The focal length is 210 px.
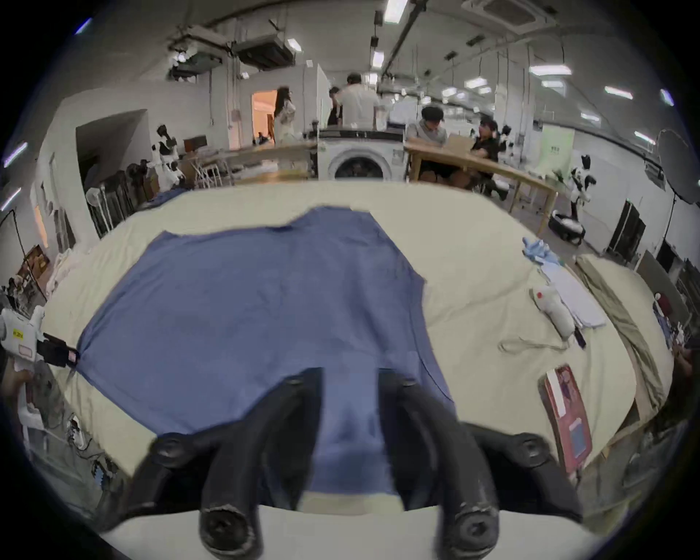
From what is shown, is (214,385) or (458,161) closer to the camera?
(214,385)

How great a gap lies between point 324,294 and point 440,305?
0.175 metres

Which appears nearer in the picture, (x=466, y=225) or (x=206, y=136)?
(x=466, y=225)

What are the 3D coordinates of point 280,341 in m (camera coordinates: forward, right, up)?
(0.235, -0.085, -0.075)

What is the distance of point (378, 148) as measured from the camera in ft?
3.951

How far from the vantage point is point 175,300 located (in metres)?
0.271

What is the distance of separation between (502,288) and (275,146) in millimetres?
1611

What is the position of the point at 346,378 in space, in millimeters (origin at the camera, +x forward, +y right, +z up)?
(199, -3, -101)

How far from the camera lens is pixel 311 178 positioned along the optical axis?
158.8cm

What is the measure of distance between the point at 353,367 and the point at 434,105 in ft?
7.799

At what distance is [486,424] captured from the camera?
15.5 cm

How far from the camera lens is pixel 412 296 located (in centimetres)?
28.9

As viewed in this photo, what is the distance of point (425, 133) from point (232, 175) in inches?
77.35

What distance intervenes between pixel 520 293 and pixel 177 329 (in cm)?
59.1

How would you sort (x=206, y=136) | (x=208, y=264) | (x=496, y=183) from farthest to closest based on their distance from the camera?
(x=206, y=136) > (x=496, y=183) > (x=208, y=264)

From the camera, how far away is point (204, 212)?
607 millimetres

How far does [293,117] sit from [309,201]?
268.2 centimetres

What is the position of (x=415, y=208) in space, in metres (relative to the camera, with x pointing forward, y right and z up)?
(0.622, 0.210, 0.230)

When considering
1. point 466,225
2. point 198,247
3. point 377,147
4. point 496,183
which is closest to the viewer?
point 198,247

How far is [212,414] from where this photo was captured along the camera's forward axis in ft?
0.511

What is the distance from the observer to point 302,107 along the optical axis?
4430 mm

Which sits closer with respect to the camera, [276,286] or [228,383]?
[228,383]

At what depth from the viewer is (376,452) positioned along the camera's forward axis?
0.141m
